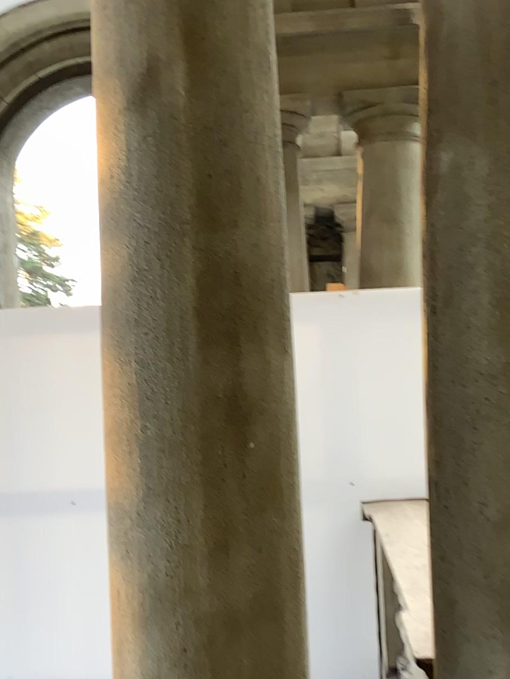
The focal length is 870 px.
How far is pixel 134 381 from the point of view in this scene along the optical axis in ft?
5.43

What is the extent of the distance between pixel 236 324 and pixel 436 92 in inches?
23.2

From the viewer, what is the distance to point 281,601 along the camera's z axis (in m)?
1.66

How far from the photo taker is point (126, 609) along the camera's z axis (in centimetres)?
163

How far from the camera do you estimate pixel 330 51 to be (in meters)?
4.66

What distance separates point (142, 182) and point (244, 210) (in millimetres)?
201

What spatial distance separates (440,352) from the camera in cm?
167

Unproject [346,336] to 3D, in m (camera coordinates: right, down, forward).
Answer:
(0.47, -0.01, 4.47)

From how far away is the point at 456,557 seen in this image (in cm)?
166

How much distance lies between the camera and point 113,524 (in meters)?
1.66

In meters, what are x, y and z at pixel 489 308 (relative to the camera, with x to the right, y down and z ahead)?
(0.44, -0.06, 1.62)

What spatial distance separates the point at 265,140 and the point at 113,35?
35 centimetres

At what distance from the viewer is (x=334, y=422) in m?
4.44

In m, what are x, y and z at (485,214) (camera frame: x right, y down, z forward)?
(0.43, -0.23, 1.63)

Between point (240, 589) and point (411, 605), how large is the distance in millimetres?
1474

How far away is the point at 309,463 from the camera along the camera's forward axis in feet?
14.6

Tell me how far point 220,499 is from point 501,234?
0.72 m

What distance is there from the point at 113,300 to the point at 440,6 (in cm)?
84
